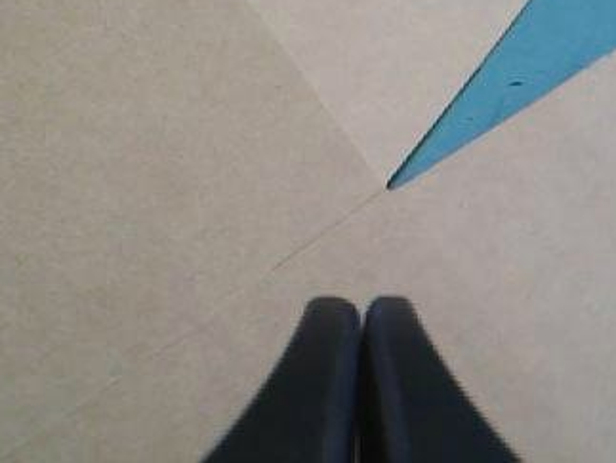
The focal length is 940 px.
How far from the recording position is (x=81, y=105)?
280 mm

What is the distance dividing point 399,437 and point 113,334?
18.9cm

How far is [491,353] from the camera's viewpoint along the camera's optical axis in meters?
0.27

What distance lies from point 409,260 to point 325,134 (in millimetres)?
45

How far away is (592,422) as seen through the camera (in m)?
0.26

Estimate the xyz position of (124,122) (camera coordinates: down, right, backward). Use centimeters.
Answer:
(-3.2, -5.4, -27.9)

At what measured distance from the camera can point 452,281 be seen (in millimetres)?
271

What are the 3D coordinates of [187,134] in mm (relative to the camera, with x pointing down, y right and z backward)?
(-29, -36, -279)

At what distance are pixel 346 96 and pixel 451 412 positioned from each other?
0.651 feet

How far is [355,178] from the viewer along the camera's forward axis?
0.28 metres

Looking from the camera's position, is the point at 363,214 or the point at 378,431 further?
the point at 363,214

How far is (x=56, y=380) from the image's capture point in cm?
26.4

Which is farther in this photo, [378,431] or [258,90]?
[258,90]

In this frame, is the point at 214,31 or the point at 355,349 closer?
the point at 355,349

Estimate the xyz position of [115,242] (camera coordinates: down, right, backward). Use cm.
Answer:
(0.3, -5.4, -27.2)

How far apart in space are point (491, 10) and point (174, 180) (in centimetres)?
11.0

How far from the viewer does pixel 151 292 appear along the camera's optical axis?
269 millimetres

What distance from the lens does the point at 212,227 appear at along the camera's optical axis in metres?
0.27

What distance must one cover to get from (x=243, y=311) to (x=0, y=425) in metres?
0.07

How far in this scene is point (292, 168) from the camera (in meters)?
0.28

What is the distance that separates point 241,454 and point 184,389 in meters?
0.18
